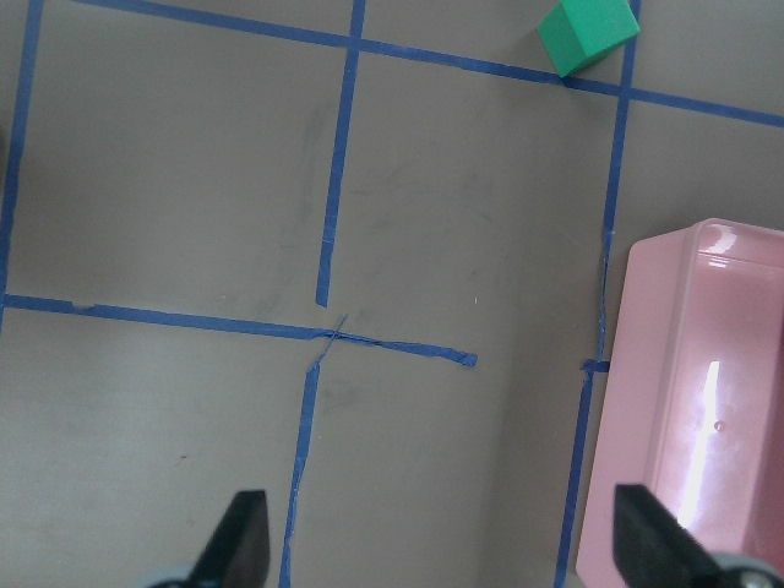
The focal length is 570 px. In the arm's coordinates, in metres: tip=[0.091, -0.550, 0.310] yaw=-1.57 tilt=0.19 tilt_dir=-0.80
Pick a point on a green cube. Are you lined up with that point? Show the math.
Green cube: pixel (581, 31)
Where the gripper would land: (361, 377)
Gap right in the image ≈ 0.169 m
Gap up in the image ≈ 0.266 m
Image right, in the arm's axes = (cos(yaw), sin(yaw)) = (cos(-1.57), sin(-1.57)) = (0.001, -1.000)
Image up, in the arm's axes = (-sin(yaw), cos(yaw)) = (1.000, 0.001)
Move = gap right * image right + gap up * image up = 0.169 * (0.001, -1.000) + 0.266 * (1.000, 0.001) = (0.266, -0.169) m
New position = tip + move = (0.091, -0.550) + (0.266, -0.169) = (0.357, -0.719) m
Length of the move = sqrt(0.266^2 + (-0.169)^2) = 0.315 m
Lined up (within 0.02 m)? 0.315 >= 0.02, so no
